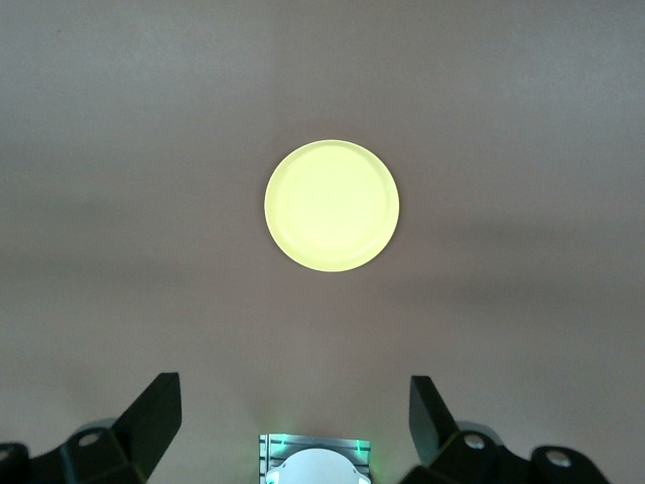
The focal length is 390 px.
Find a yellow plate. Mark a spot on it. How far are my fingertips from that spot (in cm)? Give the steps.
Where the fingertips would meet: at (299, 385), depth ≈ 16.4 cm
Yellow plate: at (333, 196), depth ≈ 54.9 cm
Ahead = object depth − fingertip depth = 54.9 − 16.4 = 38.5 cm
Right of the fingertips ≈ 2.2 cm
Down from the fingertips ≈ -12.6 cm
Distance = √(ahead² + right² + down²) = √(38.5² + 2.2² + (-12.6)²) = 40.6 cm
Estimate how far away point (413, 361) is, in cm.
62.6
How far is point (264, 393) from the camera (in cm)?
65.7
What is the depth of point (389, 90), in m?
0.51
